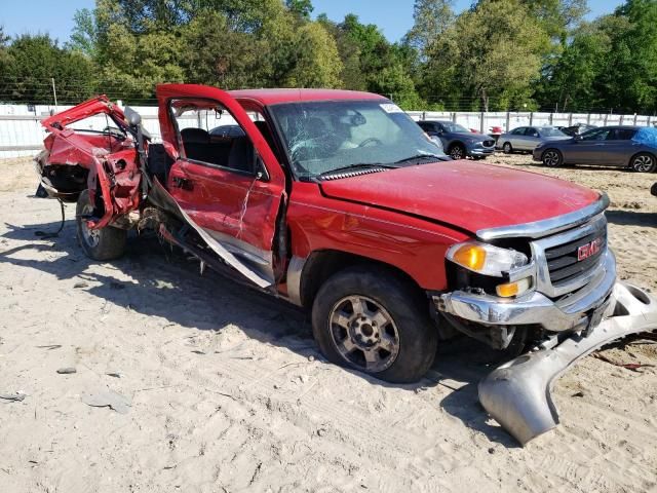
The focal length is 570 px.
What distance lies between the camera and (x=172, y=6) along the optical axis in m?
43.8

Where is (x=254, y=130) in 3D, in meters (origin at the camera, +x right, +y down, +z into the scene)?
(-0.57, -0.88, 4.34)

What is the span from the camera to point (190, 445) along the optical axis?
3.25 meters

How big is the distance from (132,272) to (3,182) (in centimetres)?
962

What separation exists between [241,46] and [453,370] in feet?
129

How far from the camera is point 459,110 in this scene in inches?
1839

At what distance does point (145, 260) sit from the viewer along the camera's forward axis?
6820 mm

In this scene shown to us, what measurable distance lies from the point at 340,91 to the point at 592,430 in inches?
133

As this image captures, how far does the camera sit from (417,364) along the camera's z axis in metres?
3.60

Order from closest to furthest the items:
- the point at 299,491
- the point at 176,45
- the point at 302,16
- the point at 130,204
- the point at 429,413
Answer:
the point at 299,491, the point at 429,413, the point at 130,204, the point at 176,45, the point at 302,16

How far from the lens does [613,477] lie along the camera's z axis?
296cm

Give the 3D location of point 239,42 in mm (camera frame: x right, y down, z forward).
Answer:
(-6173, -14166, 39656)

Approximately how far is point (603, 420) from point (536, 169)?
52.6 ft

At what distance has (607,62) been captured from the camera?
57.6 m

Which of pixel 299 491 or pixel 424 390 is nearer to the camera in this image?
pixel 299 491

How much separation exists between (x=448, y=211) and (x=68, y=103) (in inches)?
1195

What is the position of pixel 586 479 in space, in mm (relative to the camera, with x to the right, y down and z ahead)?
(1334, 1201, 2947)

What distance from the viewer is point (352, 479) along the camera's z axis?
2.96 meters

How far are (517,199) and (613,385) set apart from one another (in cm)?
146

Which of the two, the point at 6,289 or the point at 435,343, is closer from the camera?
the point at 435,343

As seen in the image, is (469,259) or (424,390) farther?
(424,390)

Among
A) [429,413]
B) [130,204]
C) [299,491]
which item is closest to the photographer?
[299,491]

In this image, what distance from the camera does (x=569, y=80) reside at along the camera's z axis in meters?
58.2
